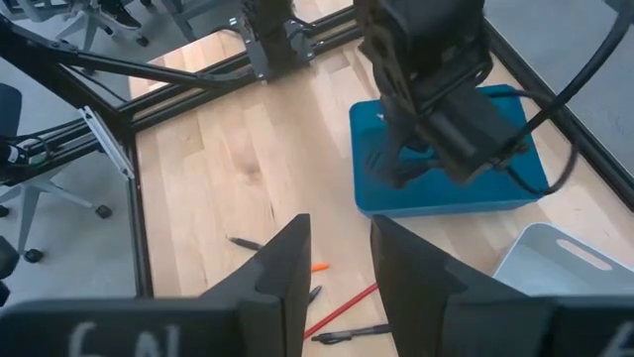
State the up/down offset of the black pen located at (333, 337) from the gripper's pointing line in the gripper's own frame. 31.6 centimetres down.
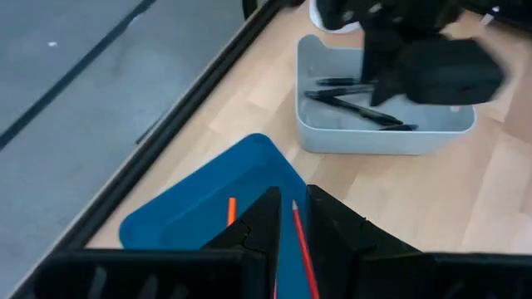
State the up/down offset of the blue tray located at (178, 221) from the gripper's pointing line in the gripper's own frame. 14.3 centimetres down.
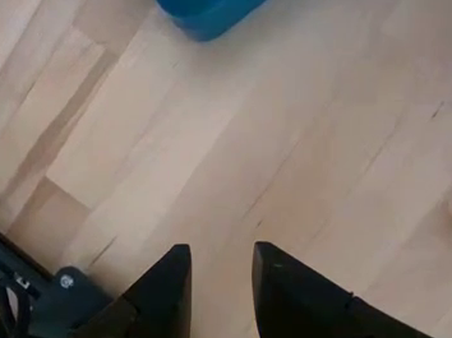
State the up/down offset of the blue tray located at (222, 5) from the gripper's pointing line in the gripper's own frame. 7.4 centimetres up.
